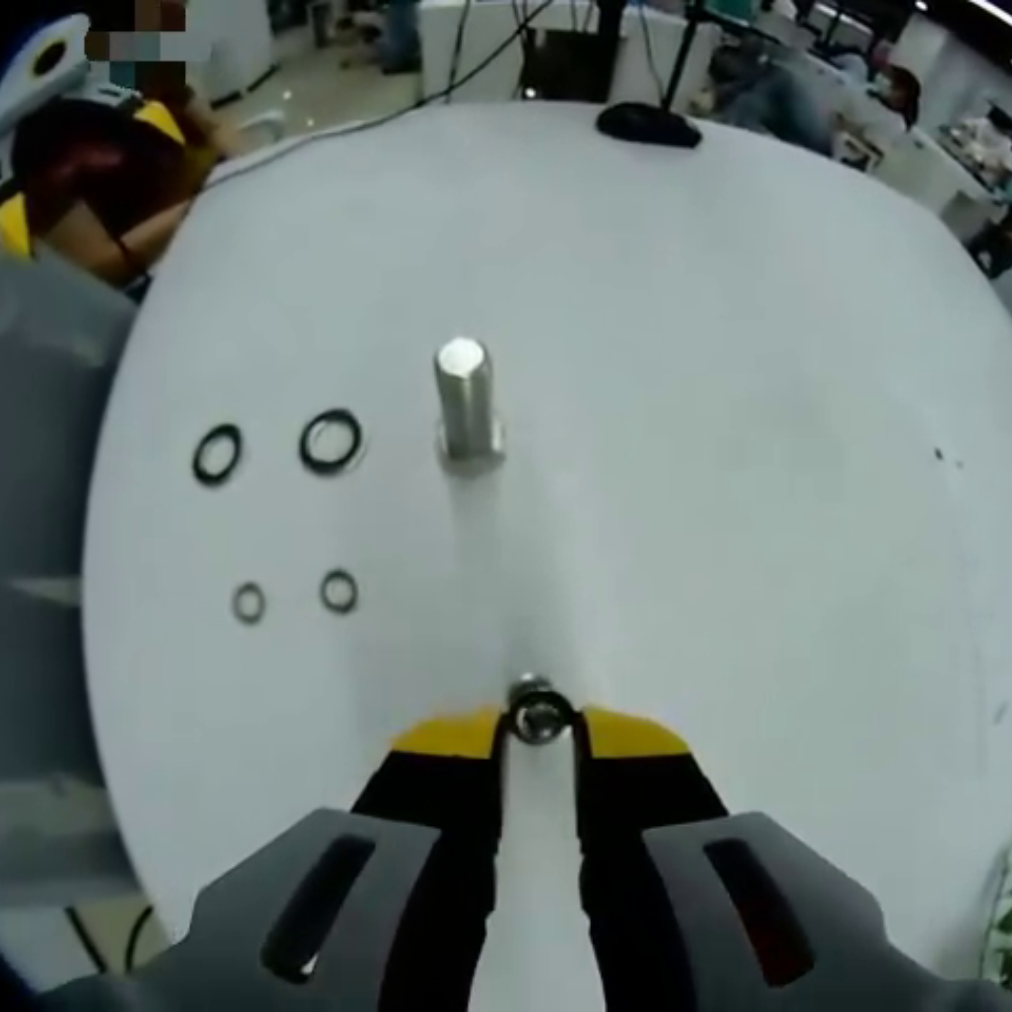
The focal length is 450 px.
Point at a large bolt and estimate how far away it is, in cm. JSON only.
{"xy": [462, 399], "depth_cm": 15.2}
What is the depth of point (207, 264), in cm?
24.0
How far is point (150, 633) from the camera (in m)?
0.164
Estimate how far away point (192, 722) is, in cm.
15.3
